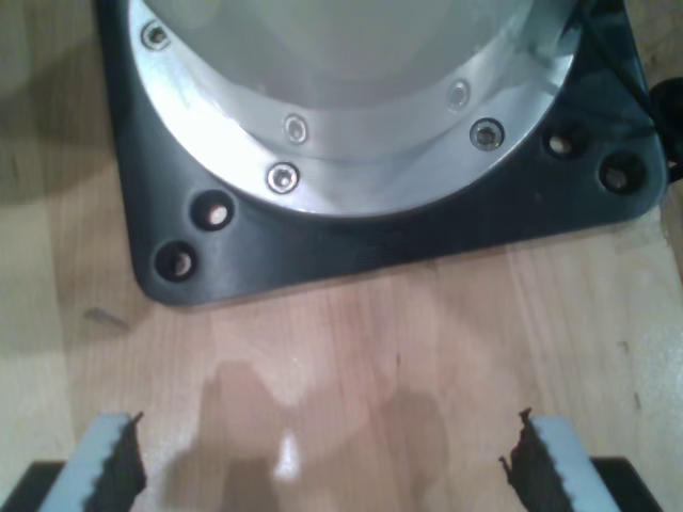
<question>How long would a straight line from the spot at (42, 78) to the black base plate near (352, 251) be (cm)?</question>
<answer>Straight line: 10.8 cm.</answer>
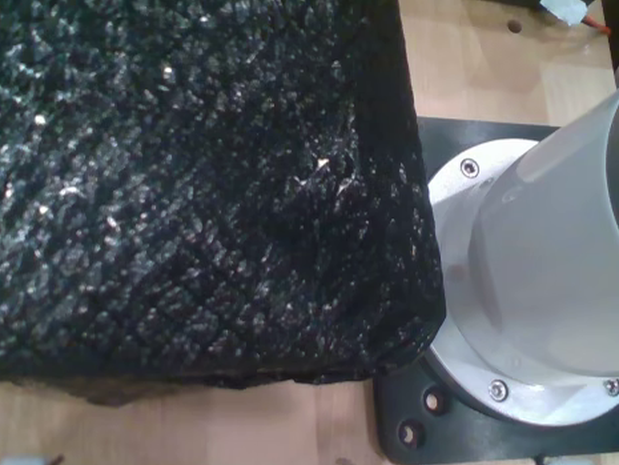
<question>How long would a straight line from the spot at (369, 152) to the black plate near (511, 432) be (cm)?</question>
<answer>Straight line: 15.0 cm.</answer>
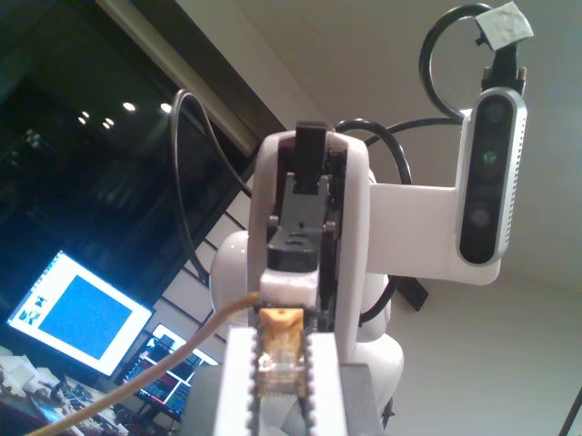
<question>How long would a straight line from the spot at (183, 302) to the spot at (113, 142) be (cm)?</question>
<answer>Straight line: 75.3 cm.</answer>
